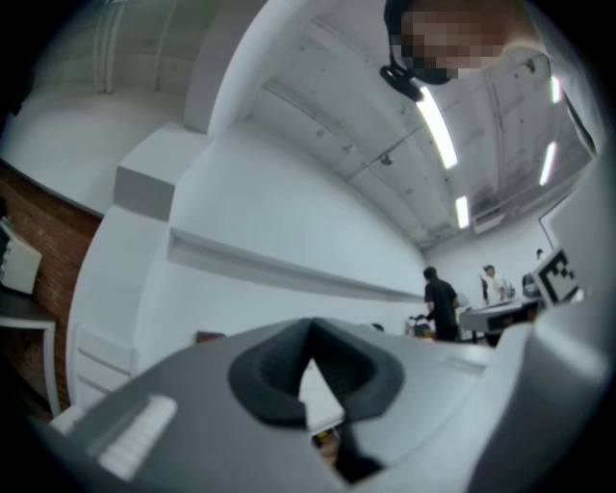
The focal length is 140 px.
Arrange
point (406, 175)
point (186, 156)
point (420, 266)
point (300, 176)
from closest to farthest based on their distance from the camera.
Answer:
point (186, 156), point (300, 176), point (406, 175), point (420, 266)

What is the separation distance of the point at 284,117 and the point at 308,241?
1.514m

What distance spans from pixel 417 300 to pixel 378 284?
2.006 meters

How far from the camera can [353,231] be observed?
5.385ft

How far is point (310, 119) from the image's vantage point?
138.4cm

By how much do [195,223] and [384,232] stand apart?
2489 millimetres

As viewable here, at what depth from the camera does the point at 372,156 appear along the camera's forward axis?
1863 millimetres

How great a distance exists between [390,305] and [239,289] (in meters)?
1.990

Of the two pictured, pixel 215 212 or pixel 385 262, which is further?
pixel 385 262

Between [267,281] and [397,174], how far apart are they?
8.618ft

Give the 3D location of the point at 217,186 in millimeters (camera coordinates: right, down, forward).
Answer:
(-621, -407, 843)

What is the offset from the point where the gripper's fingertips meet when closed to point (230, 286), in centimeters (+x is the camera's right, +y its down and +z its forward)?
(-50.0, 19.9, 71.8)

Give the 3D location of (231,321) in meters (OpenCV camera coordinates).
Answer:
(-0.463, 0.447, 0.750)

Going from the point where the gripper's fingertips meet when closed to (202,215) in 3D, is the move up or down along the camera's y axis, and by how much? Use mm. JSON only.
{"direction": "up", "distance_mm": 236}

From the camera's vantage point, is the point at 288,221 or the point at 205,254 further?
the point at 288,221

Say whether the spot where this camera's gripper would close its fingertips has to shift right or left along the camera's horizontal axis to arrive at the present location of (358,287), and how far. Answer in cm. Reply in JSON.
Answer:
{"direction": "right", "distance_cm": 55.3}

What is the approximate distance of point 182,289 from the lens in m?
0.649

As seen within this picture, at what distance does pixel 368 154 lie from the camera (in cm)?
184.8

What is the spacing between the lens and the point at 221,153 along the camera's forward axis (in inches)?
37.53

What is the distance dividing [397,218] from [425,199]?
0.740 m

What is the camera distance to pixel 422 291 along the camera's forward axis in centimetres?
255.6

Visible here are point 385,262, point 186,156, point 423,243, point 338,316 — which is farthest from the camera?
point 423,243

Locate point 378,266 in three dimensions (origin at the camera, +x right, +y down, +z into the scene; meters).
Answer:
(0.875, 0.250, 1.708)

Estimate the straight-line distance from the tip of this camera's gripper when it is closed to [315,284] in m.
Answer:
1.153

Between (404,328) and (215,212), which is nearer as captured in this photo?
(215,212)

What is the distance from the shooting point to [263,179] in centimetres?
111.6

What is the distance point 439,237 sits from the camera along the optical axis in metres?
3.319
